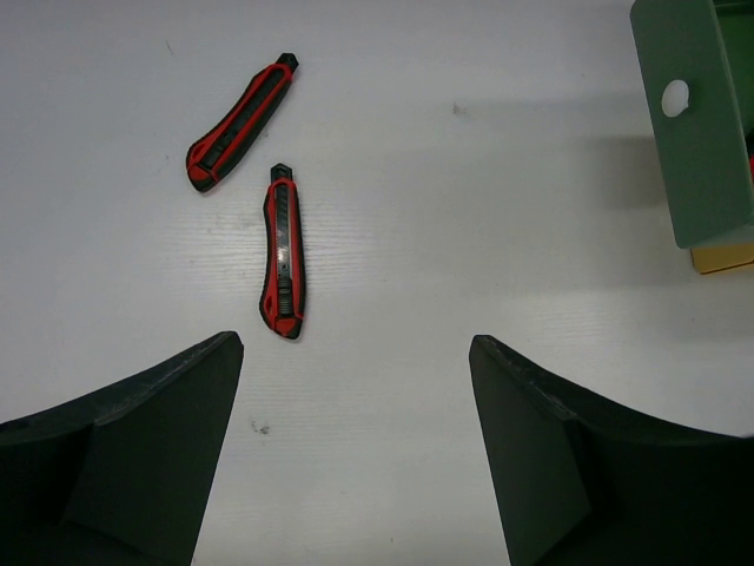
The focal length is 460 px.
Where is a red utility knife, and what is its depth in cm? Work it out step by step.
Pixel: (218, 152)
Endpoints: (190, 181), (298, 62)
Size in pixels = √((298 - 190)² + (181 - 62)²) = 161 px
Actual size ≈ 15.6 cm
Depth = focal length × actual size / size in pixels = 460 × 15.6 / 161 = 44.6 cm
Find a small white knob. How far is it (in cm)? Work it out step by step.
Pixel: (676, 94)
Endpoints: (676, 80), (676, 116)
Size in pixels = 116 - 80 = 36 px
Actual size ≈ 2.1 cm
Depth = focal length × actual size / size in pixels = 460 × 2.1 / 36 = 26.8 cm
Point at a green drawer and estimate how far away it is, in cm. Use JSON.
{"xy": [698, 41], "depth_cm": 26.3}
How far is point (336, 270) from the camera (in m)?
0.42
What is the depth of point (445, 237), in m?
0.43
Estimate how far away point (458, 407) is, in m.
0.41
